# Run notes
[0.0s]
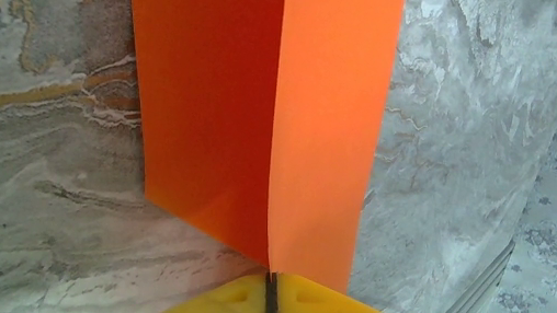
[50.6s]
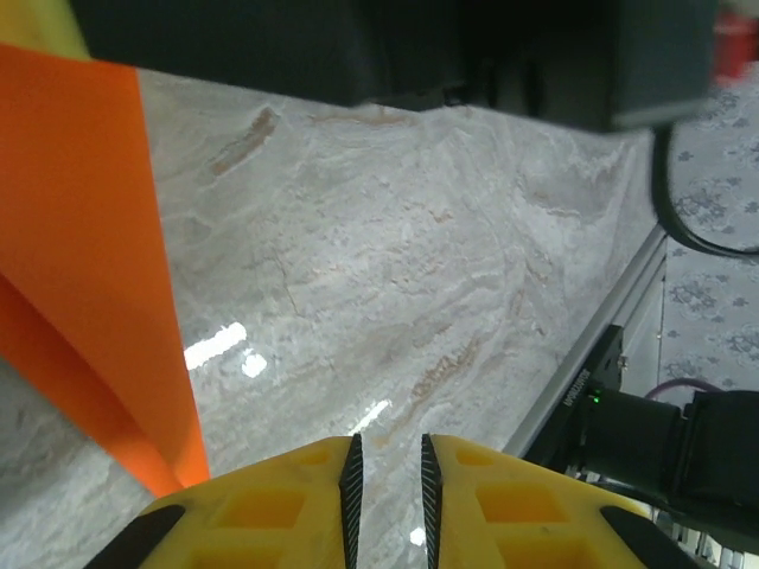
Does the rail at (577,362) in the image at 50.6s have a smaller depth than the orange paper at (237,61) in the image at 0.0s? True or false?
false
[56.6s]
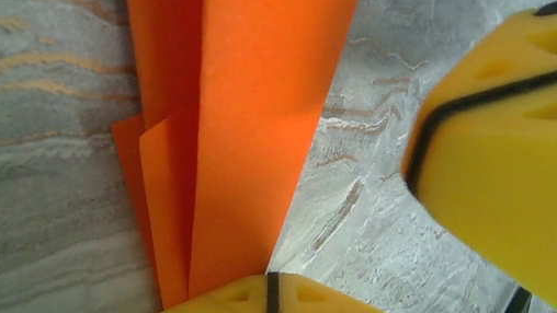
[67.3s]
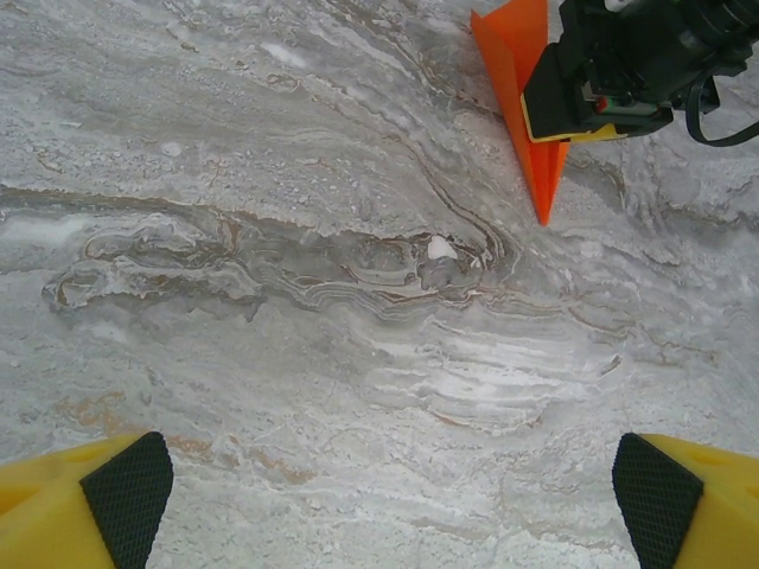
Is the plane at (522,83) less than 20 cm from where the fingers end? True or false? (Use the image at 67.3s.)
false
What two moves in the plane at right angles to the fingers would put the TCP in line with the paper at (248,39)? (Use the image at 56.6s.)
0.3 cm left, then 5.8 cm up
